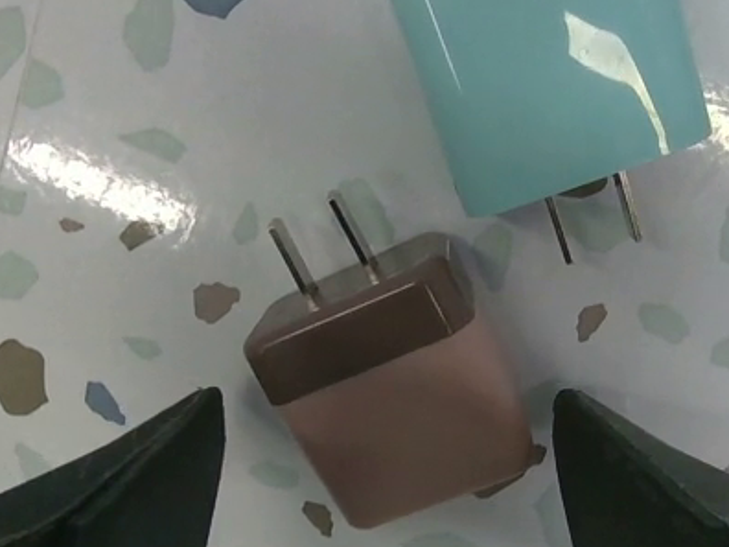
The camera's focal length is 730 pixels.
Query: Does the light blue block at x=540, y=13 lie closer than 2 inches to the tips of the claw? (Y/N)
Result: N
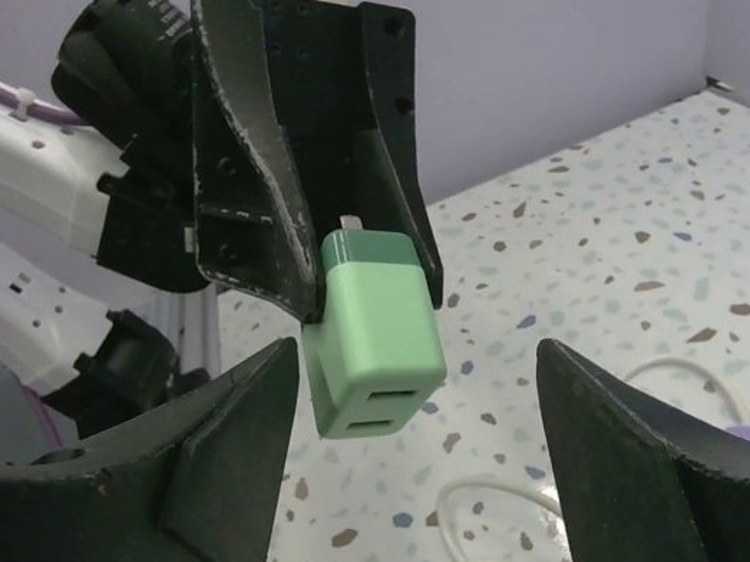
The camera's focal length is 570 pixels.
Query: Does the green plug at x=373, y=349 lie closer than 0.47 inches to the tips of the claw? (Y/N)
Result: N
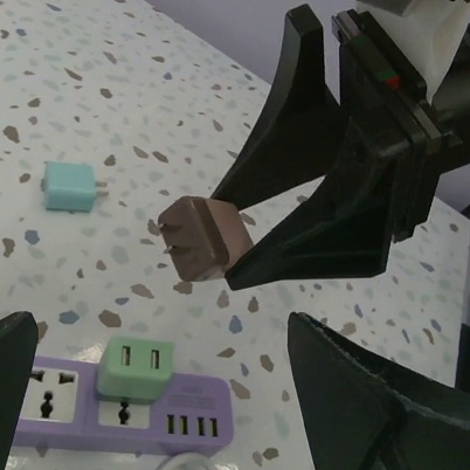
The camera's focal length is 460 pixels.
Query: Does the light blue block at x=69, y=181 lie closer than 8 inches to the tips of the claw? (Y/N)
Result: N
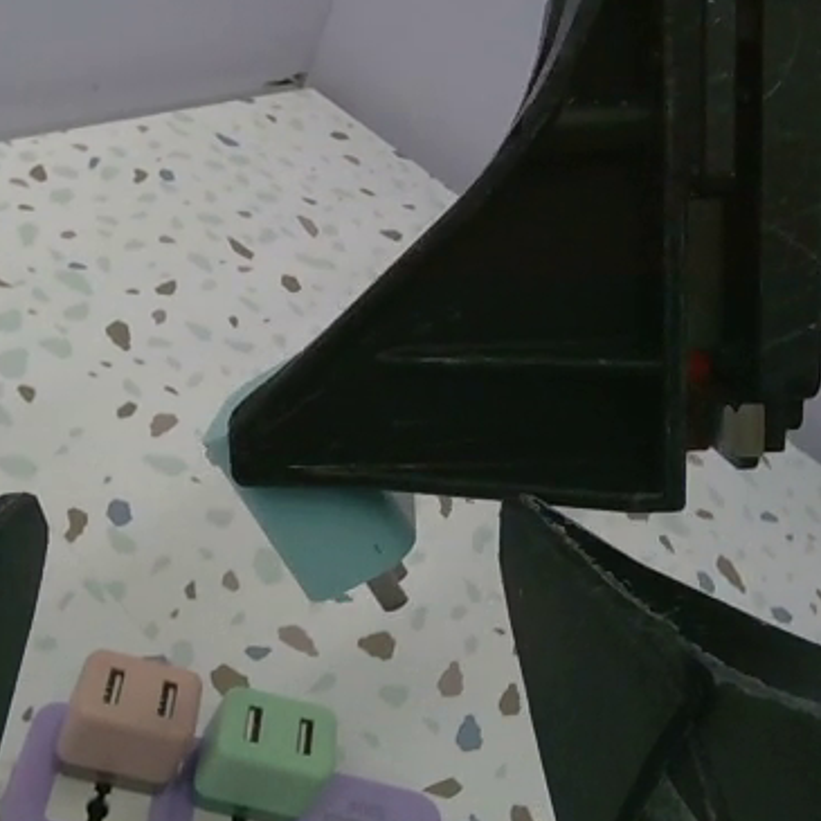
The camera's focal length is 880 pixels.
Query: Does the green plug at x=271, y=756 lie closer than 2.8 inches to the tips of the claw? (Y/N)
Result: N
